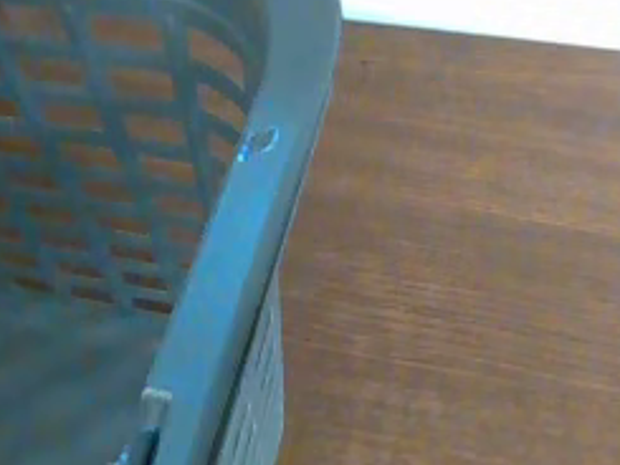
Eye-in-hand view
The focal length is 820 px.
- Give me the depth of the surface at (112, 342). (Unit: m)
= 0.454
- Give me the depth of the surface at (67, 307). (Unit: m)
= 0.468
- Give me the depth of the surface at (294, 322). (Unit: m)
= 0.477
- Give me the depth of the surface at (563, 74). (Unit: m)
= 0.559
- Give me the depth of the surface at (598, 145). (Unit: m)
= 0.525
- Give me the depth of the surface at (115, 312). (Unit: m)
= 0.462
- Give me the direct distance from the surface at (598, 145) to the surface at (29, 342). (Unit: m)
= 0.366
